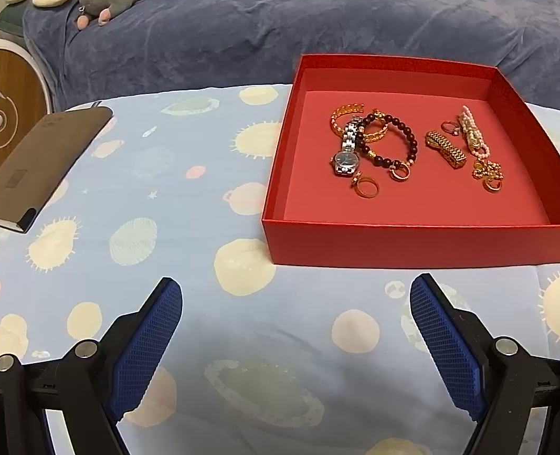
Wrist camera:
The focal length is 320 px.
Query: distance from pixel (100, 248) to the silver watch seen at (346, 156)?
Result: 23.2cm.
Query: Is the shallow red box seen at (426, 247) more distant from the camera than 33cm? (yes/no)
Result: No.
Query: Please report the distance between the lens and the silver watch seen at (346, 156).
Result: 27.7cm.
